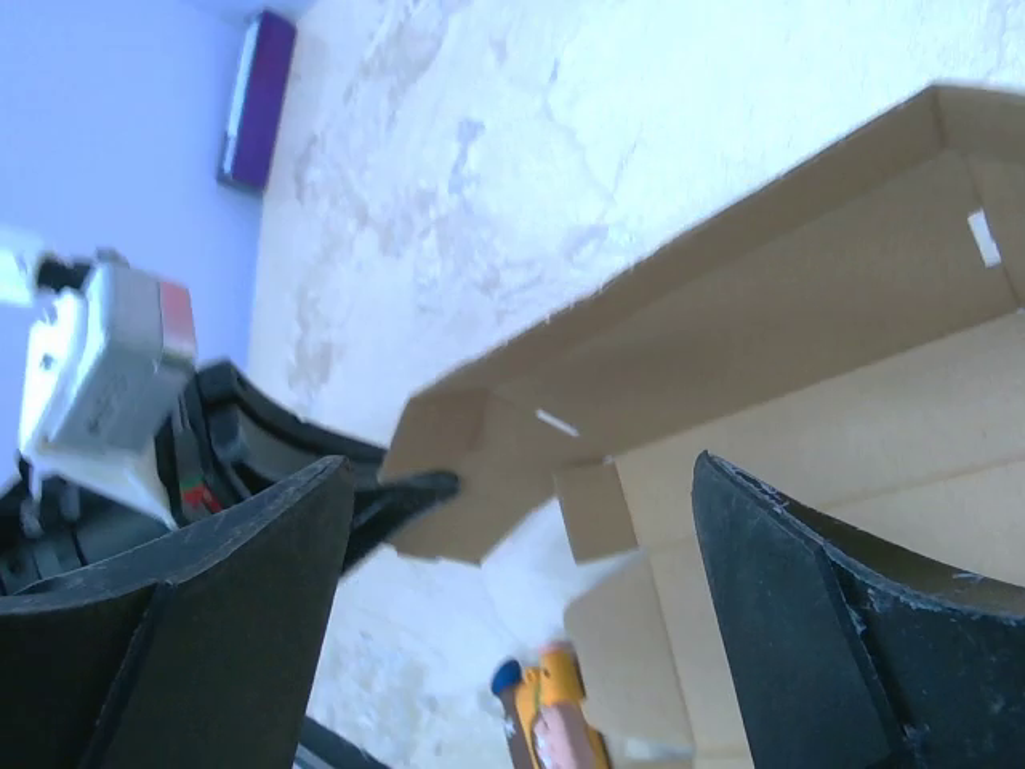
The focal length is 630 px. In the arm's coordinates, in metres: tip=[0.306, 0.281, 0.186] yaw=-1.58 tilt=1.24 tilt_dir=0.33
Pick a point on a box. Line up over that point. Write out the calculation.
Box: at (824, 337)
Spot straight below the gripper: (804, 499)
Error right in the image ≈ 0.027 m
Error up in the image ≈ 0.057 m
Image right, in the arm's axes = (cos(yaw), sin(yaw)) = (cos(-1.58), sin(-1.58)) = (-0.009, -1.000)
Image up, in the arm's axes = (-sin(yaw), cos(yaw)) = (1.000, -0.009)
Move = error right · image right + error up · image up = 0.027 · (-0.009, -1.000) + 0.057 · (1.000, -0.009) = (0.057, -0.028) m
New position = tip + move = (0.306, 0.281) + (0.057, -0.028) = (0.363, 0.253) m
Length of the move = √(0.057² + (-0.028)²) = 0.064 m
Already lined up (within 0.02 m)? 0.064 ≥ 0.02, so no
